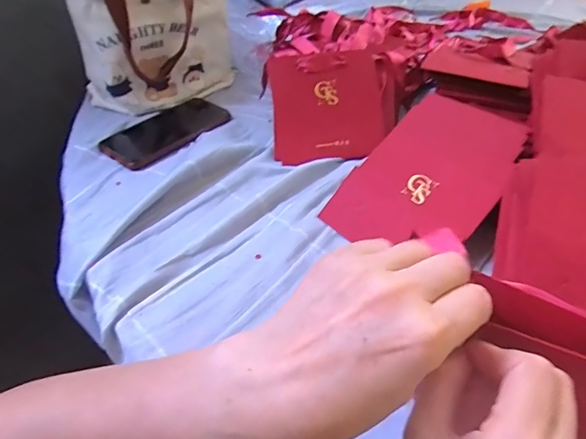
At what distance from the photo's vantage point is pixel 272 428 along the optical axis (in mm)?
176

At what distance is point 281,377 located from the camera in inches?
7.03

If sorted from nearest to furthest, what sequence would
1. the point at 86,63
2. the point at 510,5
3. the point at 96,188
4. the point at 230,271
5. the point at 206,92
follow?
1. the point at 230,271
2. the point at 96,188
3. the point at 86,63
4. the point at 206,92
5. the point at 510,5

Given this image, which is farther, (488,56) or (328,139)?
(488,56)

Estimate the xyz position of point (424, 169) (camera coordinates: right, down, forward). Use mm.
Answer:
(140, -53, 447)

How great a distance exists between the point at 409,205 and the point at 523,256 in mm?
120

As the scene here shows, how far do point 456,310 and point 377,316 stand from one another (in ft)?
0.12

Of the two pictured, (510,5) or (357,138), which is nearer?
(357,138)

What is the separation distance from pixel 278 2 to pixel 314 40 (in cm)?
36.7

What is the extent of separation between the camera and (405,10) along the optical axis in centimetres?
87.8

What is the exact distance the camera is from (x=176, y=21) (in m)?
0.58

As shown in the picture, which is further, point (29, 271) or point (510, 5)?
point (510, 5)

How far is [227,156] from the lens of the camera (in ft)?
1.70

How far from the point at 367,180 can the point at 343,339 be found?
303mm

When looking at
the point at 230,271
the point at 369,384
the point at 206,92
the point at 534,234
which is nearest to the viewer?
the point at 369,384

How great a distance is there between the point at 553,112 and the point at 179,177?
393 mm

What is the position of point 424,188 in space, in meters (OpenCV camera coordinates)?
(0.136, -0.032, 0.436)

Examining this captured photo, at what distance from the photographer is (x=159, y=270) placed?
0.41m

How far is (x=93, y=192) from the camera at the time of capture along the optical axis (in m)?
0.50

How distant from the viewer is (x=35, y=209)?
0.51 metres

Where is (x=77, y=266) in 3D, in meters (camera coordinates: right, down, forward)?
(-0.201, 0.043, 0.422)

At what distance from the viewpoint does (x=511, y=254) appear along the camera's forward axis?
1.211ft

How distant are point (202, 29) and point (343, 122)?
24.6 cm
